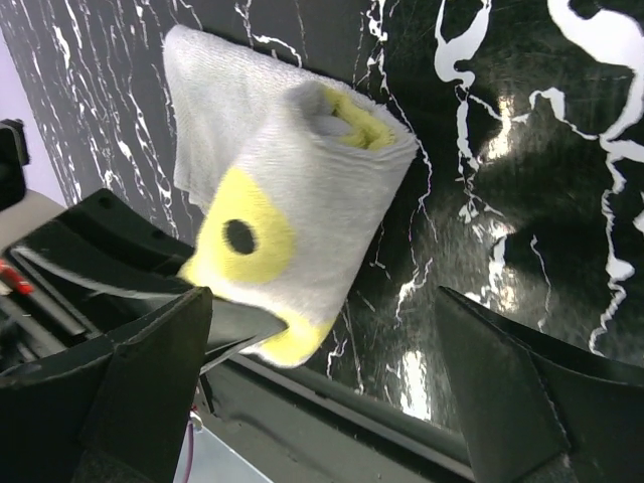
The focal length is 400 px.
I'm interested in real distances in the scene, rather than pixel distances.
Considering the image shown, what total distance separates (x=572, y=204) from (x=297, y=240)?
9.5cm

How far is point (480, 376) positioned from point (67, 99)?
0.525 m

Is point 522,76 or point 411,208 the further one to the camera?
point 411,208

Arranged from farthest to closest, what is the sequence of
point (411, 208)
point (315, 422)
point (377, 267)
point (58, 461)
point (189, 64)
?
point (315, 422)
point (189, 64)
point (377, 267)
point (411, 208)
point (58, 461)

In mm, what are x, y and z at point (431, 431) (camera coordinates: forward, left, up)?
(223, -60, -106)

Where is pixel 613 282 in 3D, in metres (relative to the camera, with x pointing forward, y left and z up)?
(0.131, -0.096, -0.012)

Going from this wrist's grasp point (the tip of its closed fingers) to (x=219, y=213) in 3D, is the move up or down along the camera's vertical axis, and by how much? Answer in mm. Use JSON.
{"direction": "up", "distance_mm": 32}

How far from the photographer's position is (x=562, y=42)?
11.9 cm

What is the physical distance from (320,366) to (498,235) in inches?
6.36

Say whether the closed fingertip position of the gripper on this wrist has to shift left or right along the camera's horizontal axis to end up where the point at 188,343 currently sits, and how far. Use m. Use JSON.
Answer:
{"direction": "left", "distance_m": 0.041}

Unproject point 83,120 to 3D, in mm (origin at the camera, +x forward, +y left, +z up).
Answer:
(439, 274, 141)

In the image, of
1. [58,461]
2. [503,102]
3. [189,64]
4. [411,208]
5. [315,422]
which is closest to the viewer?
[58,461]

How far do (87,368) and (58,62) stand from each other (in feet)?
1.611

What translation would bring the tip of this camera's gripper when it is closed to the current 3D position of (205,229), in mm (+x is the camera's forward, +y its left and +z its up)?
(10, 47, 26)

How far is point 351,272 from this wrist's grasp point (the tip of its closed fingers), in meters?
0.023

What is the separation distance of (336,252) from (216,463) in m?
0.472

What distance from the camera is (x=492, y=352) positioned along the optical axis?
97 mm

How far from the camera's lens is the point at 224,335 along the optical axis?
186mm

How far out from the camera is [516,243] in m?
0.149

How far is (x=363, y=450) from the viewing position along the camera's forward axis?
0.868ft

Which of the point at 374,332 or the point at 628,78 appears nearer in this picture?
the point at 628,78

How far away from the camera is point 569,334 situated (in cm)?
14.6

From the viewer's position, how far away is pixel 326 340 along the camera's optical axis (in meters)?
0.255

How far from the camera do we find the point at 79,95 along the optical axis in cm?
42.0

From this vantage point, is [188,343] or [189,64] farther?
[189,64]

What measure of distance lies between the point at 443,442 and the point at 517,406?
15.6 cm

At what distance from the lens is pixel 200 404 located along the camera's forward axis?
458 mm
